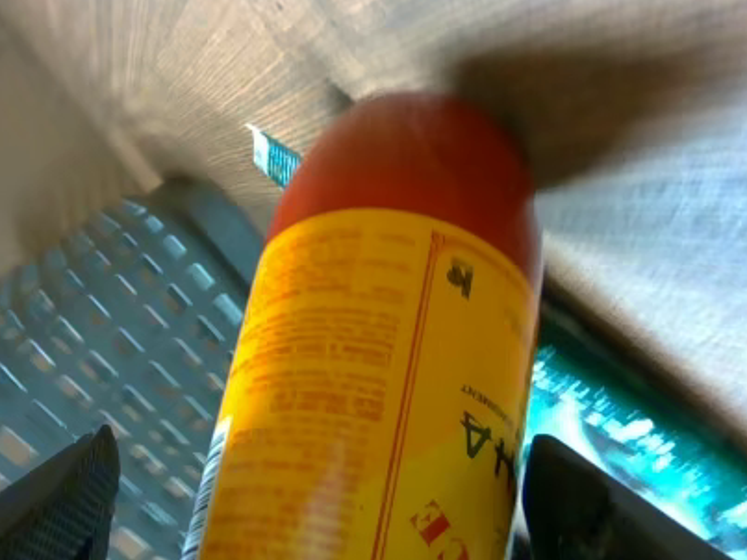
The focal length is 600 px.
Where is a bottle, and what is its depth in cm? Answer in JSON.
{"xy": [360, 471], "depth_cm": 8.4}
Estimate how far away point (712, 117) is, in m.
0.103
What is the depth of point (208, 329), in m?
0.432
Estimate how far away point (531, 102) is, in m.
0.134
